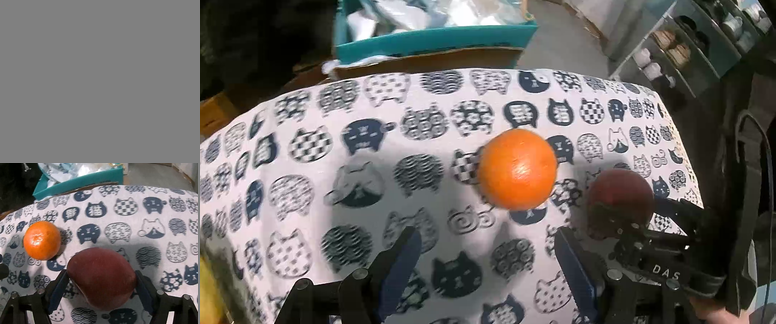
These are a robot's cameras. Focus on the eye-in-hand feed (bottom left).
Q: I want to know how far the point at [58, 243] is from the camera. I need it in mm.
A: Approximately 147 millimeters.
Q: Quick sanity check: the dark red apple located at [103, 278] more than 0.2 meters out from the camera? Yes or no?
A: no
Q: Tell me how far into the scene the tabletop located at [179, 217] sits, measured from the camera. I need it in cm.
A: I'd say 14.0 centimeters.
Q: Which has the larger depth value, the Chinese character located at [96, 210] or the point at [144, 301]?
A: The Chinese character located at [96, 210] is more distant.
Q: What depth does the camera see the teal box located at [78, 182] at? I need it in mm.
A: Maybe 295 millimeters.
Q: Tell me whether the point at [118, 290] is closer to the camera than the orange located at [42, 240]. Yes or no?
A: yes
